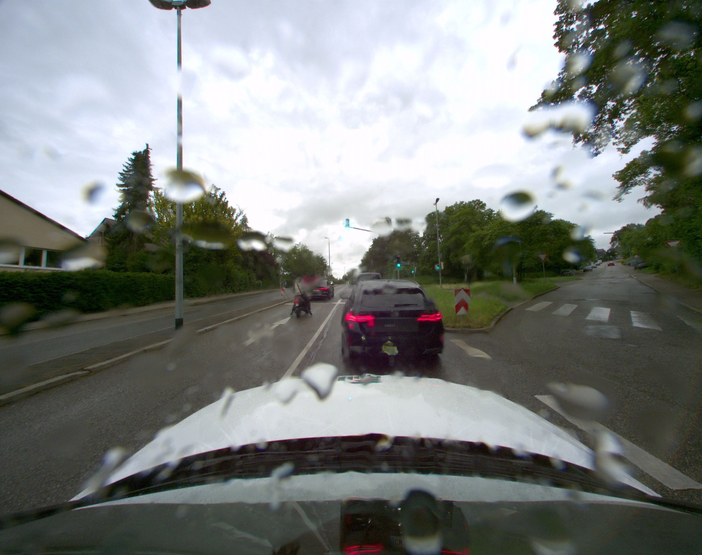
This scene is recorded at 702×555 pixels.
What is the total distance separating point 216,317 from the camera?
1020cm

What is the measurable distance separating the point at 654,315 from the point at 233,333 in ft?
42.9

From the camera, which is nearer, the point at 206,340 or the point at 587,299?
the point at 206,340

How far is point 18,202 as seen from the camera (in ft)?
58.7

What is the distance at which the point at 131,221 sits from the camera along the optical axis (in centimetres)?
2520

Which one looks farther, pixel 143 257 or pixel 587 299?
pixel 143 257

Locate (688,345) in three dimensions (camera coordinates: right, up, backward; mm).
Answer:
(6516, -1345, -5150)

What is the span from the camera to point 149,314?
14.3 metres

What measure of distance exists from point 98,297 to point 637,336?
22302 mm

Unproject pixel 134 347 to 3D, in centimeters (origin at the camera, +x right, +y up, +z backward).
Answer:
(-494, -157, -586)

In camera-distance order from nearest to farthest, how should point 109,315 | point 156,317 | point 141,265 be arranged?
point 156,317, point 109,315, point 141,265

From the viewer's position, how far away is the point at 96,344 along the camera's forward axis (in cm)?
686

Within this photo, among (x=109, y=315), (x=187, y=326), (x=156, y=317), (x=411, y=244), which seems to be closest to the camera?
(x=187, y=326)

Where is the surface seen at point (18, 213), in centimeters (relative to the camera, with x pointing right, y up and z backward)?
(-2304, 423, -1794)

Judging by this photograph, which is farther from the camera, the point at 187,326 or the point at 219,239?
the point at 219,239

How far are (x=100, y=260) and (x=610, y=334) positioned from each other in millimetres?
39911

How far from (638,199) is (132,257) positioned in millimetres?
62742

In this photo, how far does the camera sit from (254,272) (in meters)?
40.6

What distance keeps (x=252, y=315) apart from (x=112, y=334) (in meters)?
4.36

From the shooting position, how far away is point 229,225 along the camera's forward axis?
96.9 ft

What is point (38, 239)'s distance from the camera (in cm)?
1878

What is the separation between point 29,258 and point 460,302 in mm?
27864

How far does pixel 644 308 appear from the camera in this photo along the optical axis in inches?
386
